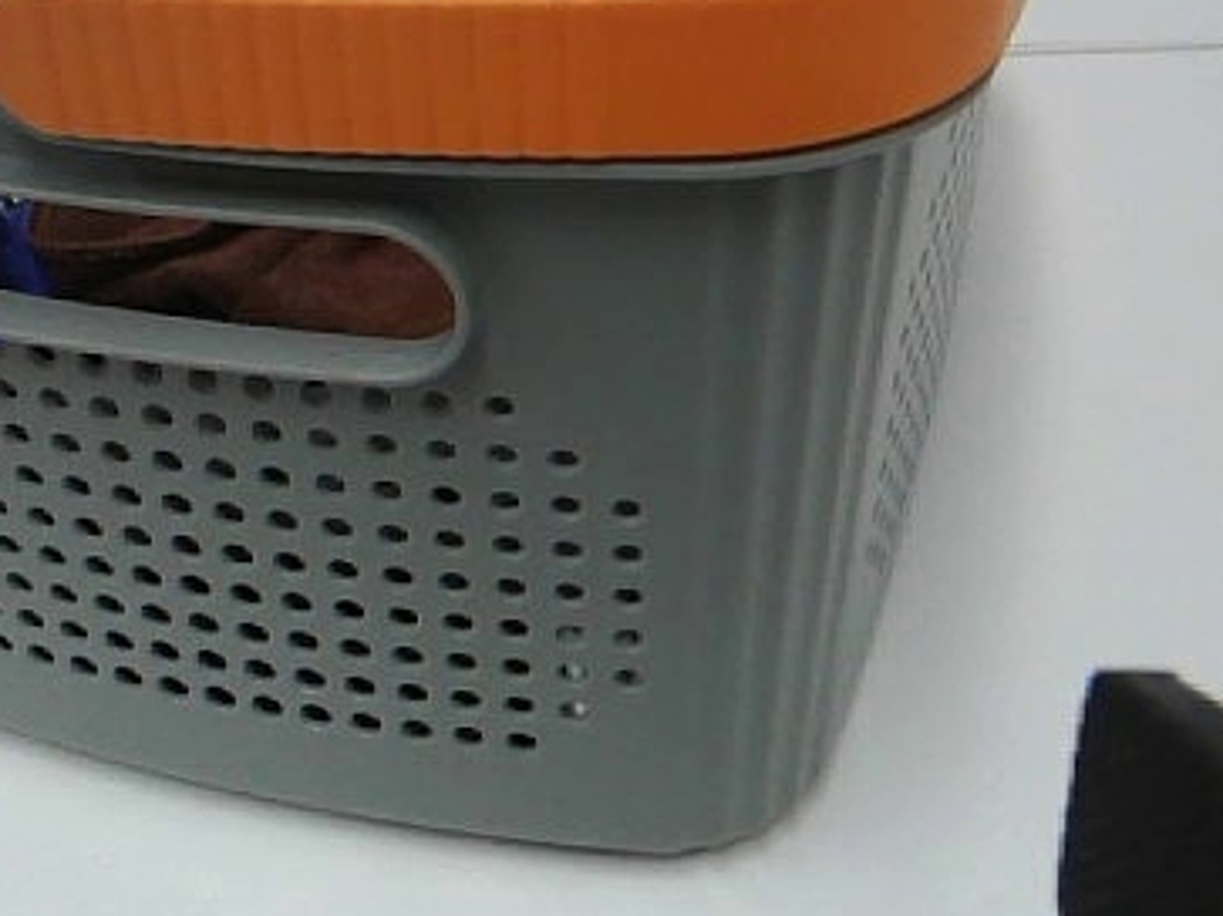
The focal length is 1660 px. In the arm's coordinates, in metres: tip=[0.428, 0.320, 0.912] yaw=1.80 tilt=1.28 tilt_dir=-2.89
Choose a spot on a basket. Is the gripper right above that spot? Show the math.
Basket: at (429, 547)
Going straight down, the gripper lands: below the image
Gap right in the image ≈ -0.013 m
Gap up in the image ≈ 0.134 m
Image right, in the arm's axes = (cos(yaw), sin(yaw)) = (cos(1.80), sin(1.80)) = (-0.227, 0.974)
Image up, in the arm's axes = (-sin(yaw), cos(yaw)) = (-0.974, -0.227)
Move = gap right * image right + gap up * image up = -0.013 * (-0.227, 0.974) + 0.134 * (-0.974, -0.227) = (-0.128, -0.043) m
New position = tip + move = (0.428, 0.320) + (-0.128, -0.043) = (0.300, 0.277) m
Distance to move = sqrt((-0.128)^2 + (-0.043)^2) = 0.135 m
Lined up (within 0.02 m)? 0.135 >= 0.02, so no
